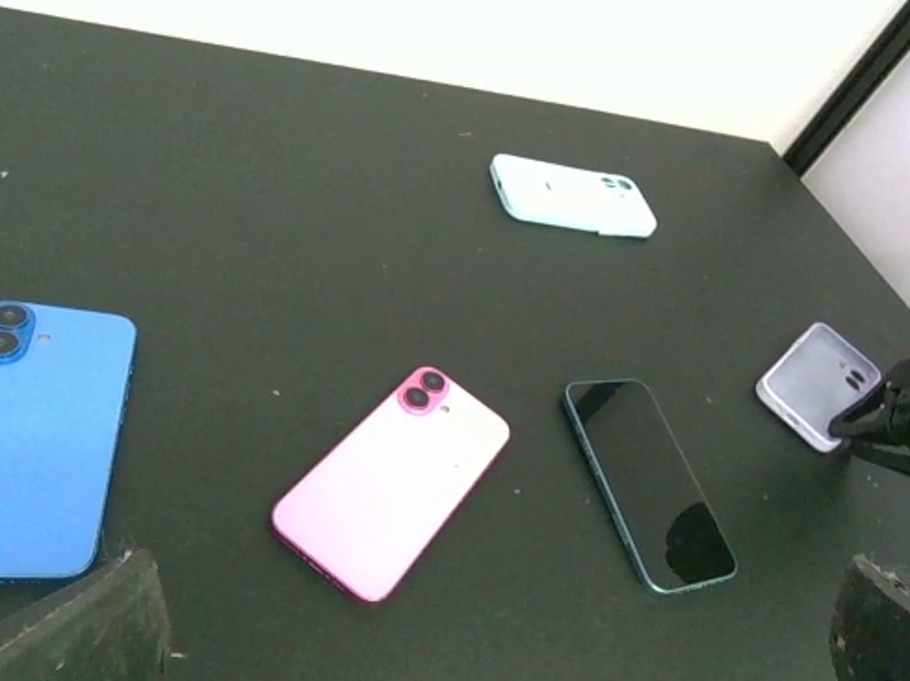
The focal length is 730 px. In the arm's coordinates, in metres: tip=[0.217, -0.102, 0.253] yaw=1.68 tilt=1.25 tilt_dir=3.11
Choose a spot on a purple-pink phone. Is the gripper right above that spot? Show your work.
Purple-pink phone: pixel (368, 509)
Where the gripper would land: below the picture
Gap right in the picture: about 0.026 m
Gap up in the picture: about 0.158 m
Picture right, in the arm's axes = (cos(yaw), sin(yaw)) = (cos(1.68), sin(1.68)) = (-0.109, 0.994)
Picture up, in the arm's axes = (-sin(yaw), cos(yaw)) = (-0.994, -0.109)
Move = gap right * picture right + gap up * picture up = 0.026 * (-0.109, 0.994) + 0.158 * (-0.994, -0.109) = (-0.160, 0.009) m
Goal = tip + move = (0.217, -0.102) + (-0.160, 0.009) = (0.057, -0.093) m
Distance to move = sqrt((-0.160)^2 + 0.009^2) = 0.160 m
Lined up (within 0.02 m)? 0.160 >= 0.02, so no
